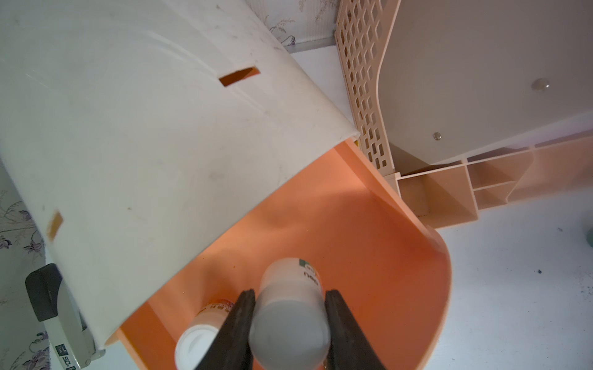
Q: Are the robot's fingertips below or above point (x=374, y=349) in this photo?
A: The robot's fingertips appear above point (x=374, y=349) in the photo.
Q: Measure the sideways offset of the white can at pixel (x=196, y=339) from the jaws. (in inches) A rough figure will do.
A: 2 inches to the left to line up with the white can at pixel (x=196, y=339).
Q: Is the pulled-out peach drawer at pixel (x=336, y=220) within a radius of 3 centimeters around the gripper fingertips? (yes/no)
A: No
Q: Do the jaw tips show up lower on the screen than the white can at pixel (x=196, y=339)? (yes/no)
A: No.
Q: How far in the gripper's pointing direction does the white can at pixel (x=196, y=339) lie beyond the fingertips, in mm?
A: 7 millimeters.
